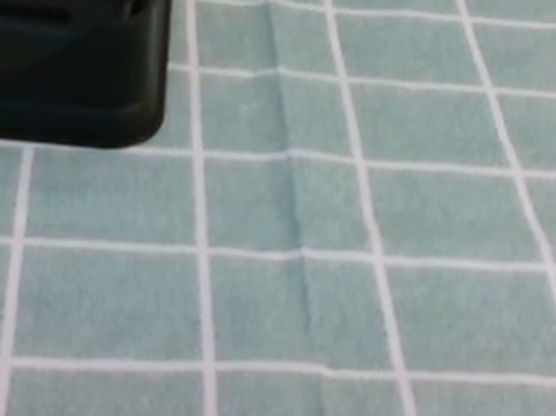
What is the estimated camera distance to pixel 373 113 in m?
0.414

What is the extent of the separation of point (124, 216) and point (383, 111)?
0.335ft

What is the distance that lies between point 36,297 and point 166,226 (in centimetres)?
4.5

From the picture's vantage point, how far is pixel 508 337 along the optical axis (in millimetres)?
354

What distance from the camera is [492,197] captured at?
394 mm

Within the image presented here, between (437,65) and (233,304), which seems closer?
(233,304)

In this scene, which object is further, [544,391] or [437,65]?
[437,65]

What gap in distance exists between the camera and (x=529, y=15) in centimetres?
47.1

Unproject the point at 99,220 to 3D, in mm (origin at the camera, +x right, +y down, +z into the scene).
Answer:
(-51, 4, 358)

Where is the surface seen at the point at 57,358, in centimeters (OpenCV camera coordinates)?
(-5.6, 3.8, 32.2)

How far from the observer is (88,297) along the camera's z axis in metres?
0.338

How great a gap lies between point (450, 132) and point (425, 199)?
35 millimetres

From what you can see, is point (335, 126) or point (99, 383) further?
point (335, 126)

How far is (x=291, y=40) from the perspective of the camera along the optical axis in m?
0.435

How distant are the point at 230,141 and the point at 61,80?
5.8 centimetres

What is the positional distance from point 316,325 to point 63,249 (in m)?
0.073

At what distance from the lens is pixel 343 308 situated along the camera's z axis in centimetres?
35.0

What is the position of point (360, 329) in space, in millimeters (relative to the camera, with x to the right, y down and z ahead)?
(22, 33, 347)

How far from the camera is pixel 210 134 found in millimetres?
392

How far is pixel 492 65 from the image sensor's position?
0.444 meters

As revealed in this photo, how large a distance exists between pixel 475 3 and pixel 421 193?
0.112 metres
